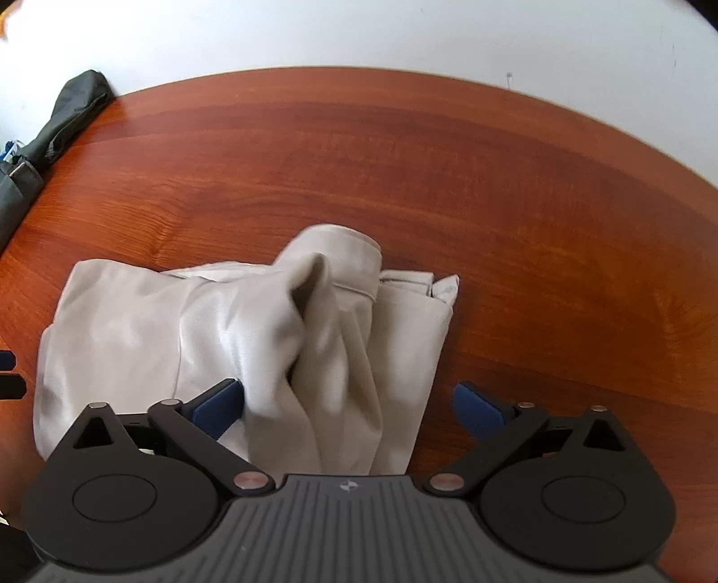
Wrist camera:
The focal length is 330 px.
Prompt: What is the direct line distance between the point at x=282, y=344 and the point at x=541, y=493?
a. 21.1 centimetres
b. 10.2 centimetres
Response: b

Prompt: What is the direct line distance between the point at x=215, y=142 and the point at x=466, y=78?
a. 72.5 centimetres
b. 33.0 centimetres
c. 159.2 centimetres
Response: b

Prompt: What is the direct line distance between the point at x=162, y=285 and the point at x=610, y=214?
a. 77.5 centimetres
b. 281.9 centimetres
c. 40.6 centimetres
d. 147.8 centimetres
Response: c

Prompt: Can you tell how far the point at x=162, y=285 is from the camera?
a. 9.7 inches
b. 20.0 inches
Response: a

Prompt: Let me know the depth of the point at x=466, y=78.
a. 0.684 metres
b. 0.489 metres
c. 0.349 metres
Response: c

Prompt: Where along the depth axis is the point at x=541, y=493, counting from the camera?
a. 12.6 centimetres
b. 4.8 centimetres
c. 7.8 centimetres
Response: b

